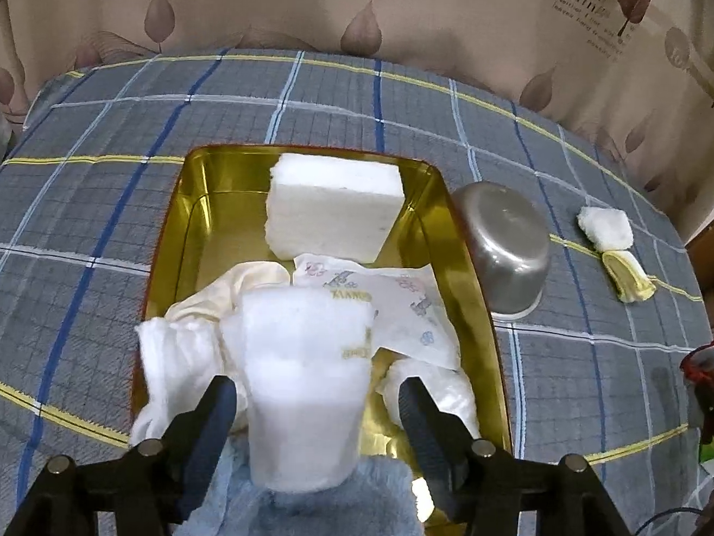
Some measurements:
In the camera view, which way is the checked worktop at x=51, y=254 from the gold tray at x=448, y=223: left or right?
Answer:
left
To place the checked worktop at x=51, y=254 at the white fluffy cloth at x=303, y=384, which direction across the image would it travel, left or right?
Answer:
right
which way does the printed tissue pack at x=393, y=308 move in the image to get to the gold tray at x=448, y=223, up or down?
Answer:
up
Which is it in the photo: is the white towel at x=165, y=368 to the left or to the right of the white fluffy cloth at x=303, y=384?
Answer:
left
